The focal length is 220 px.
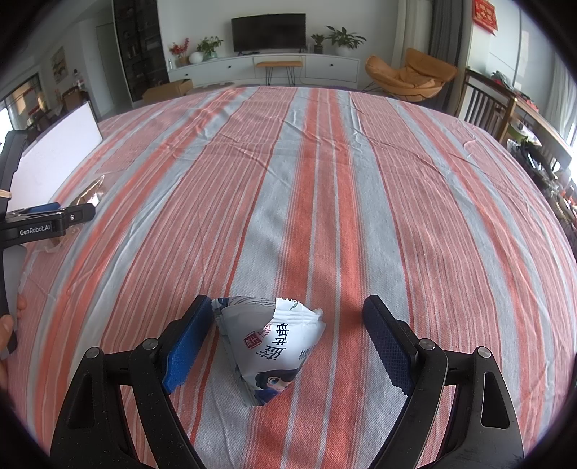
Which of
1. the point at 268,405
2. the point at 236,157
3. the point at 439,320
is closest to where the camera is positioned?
the point at 268,405

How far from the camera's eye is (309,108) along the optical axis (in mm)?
310

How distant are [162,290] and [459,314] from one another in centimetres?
20.0

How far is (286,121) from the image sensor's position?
275mm

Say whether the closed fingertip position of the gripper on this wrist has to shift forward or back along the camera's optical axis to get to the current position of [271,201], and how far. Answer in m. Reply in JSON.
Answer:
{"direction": "forward", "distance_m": 0.046}

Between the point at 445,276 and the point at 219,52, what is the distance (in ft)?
10.347

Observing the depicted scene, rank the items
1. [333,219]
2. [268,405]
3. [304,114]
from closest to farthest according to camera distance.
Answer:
[268,405], [333,219], [304,114]

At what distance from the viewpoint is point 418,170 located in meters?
0.207

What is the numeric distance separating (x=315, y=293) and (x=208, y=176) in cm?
14.9

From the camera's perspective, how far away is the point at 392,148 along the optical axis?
0.766 feet

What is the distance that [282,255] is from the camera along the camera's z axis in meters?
0.144

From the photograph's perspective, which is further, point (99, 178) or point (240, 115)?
point (240, 115)

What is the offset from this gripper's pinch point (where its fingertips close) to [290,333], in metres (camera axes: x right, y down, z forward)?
(0.001, 0.002, -0.044)

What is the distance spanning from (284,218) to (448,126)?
1.365 feet

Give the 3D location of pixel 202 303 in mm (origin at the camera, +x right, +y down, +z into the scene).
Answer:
(-42, 33, 104)

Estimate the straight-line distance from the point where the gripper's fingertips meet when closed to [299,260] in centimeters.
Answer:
2.7

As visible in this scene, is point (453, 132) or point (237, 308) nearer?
point (237, 308)

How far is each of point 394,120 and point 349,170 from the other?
19.5 cm

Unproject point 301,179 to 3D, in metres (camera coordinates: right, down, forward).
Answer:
(0.014, -0.052, 0.192)

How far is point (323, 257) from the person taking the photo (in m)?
0.143

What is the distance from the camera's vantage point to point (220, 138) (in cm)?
25.0

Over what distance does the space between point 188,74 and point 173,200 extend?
3046 millimetres

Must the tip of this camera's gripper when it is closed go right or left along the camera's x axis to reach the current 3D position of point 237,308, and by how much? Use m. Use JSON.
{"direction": "left", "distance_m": 0.022}

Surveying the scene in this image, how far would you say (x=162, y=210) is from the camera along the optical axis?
0.570 ft

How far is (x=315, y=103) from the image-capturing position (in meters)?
0.329

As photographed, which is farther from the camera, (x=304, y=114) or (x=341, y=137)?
(x=304, y=114)

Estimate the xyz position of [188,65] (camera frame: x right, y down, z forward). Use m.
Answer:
(-1.245, -2.217, 2.006)
